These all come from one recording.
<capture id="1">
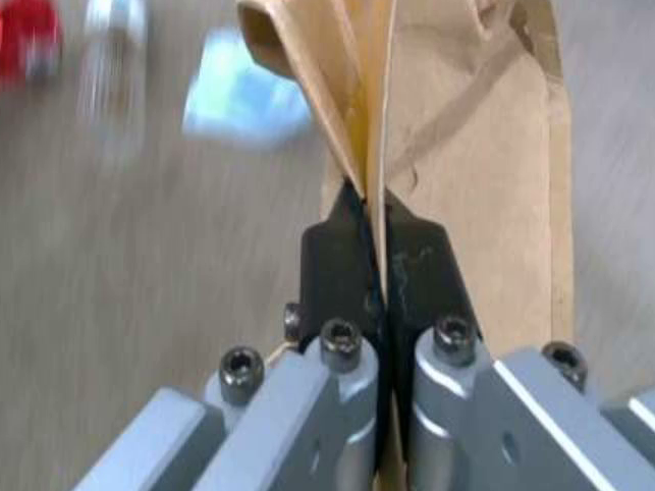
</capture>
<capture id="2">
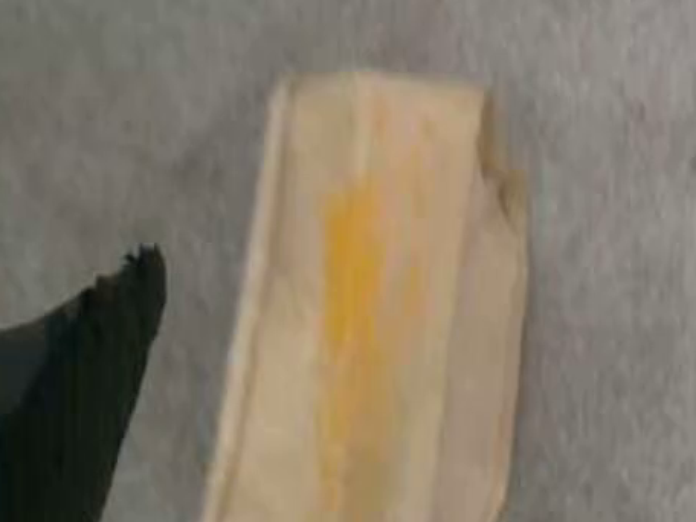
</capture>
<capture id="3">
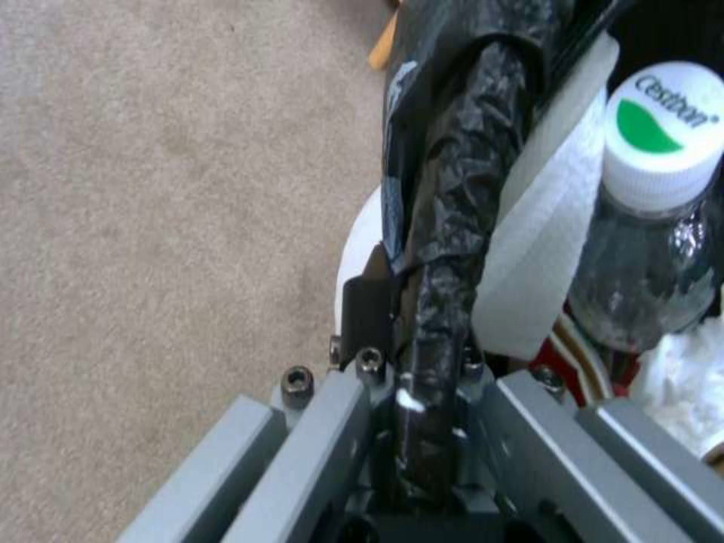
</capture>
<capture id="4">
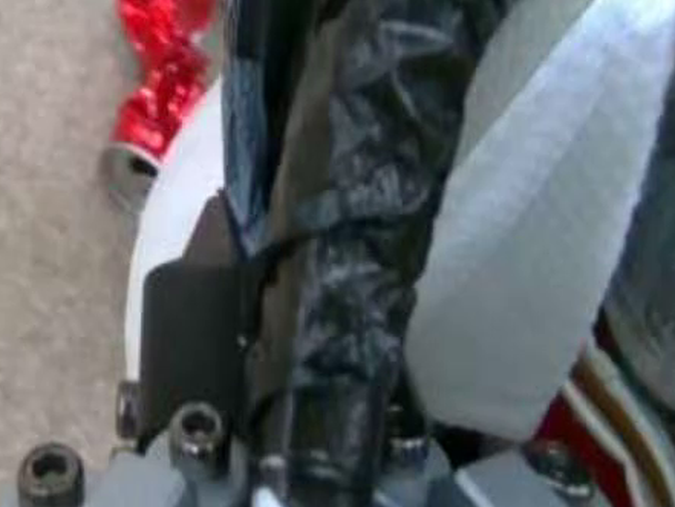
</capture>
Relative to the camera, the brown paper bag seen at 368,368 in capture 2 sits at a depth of 24.2 cm.
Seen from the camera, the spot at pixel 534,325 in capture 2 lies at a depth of 32.8 cm.
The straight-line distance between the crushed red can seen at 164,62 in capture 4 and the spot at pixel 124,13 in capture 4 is 4.8 cm.
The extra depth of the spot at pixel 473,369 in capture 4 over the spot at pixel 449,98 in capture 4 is 4.3 cm.
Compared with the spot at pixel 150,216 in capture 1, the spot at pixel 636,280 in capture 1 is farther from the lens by 8.5 cm.
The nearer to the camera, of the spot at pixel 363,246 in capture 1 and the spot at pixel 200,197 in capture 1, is the spot at pixel 363,246 in capture 1.
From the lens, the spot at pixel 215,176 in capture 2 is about 33.3 cm away.
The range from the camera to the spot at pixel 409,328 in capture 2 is 24.2 cm.
